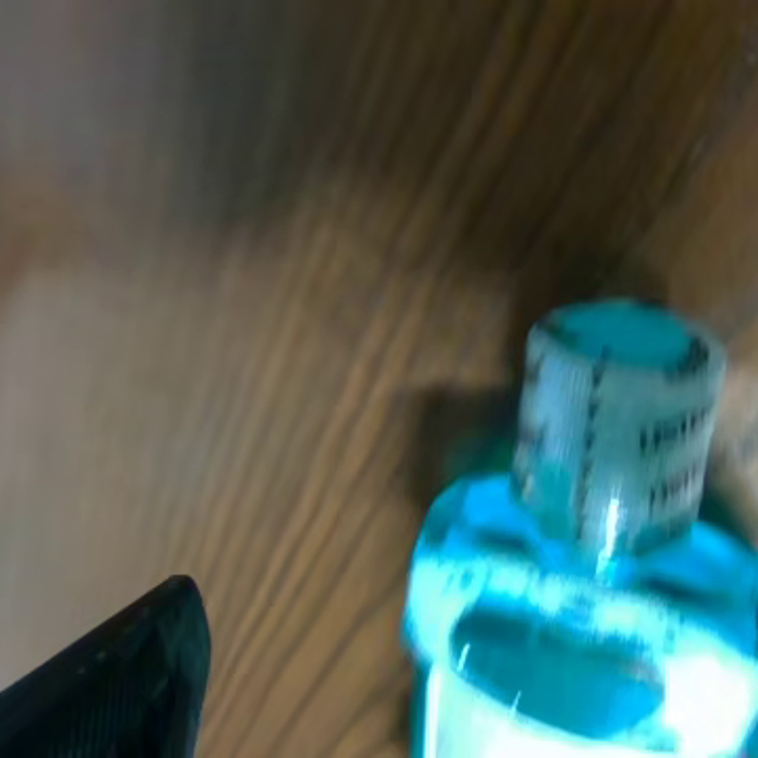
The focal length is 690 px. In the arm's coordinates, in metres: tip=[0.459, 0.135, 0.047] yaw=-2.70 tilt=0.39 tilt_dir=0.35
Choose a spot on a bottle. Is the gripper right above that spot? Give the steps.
Bottle: pixel (582, 622)
Going straight down, the gripper lands at: (519, 532)
Offset right in the image ~ 0.012 m
Offset up in the image ~ -0.012 m
Image right, in the arm's axes = (cos(yaw), sin(yaw)) = (cos(-2.70), sin(-2.70)) = (-0.904, -0.427)
Image up, in the arm's axes = (-sin(yaw), cos(yaw)) = (0.427, -0.904)
Move = offset right * image right + offset up * image up = 0.012 * (-0.904, -0.427) + (-0.012) * (0.427, -0.904) = (-0.016, 0.006) m
Goal = tip + move = (0.459, 0.135) + (-0.016, 0.006) = (0.443, 0.141) m
Length of the move = sqrt((-0.016)**2 + 0.006**2) = 0.017 m
Lined up (within 0.02 m)? 0.017 < 0.02, so yes
